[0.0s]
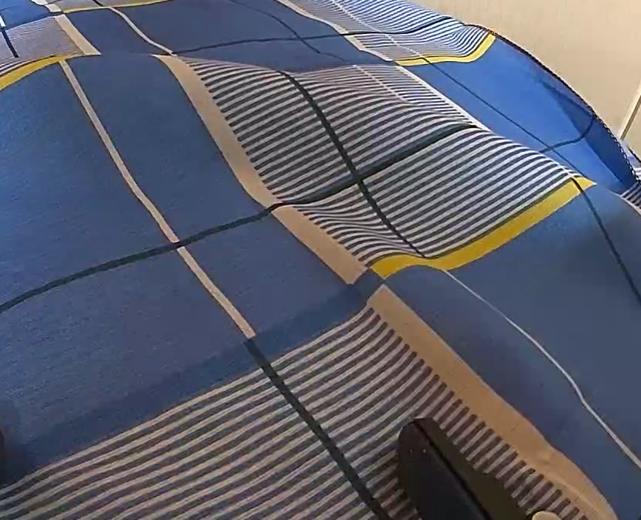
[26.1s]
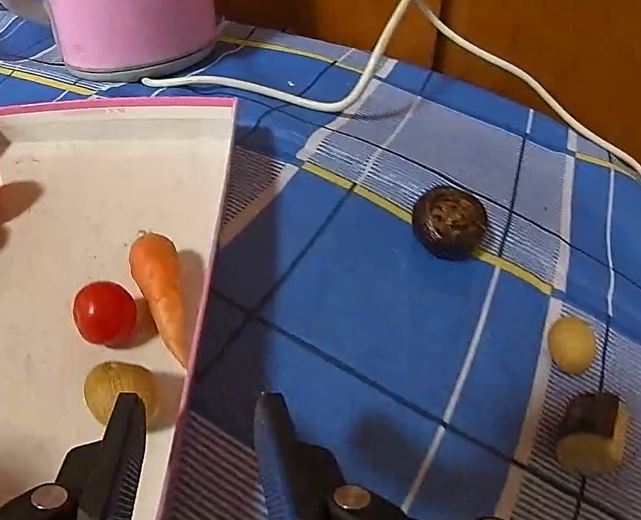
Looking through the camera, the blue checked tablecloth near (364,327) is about 21 cm away.
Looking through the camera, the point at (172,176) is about 26 cm away.
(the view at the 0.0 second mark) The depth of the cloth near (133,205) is 16 cm.
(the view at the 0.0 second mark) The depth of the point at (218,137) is 18 cm.
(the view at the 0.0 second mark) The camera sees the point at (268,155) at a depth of 18 cm.
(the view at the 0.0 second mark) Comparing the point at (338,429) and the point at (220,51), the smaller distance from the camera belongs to the point at (338,429).
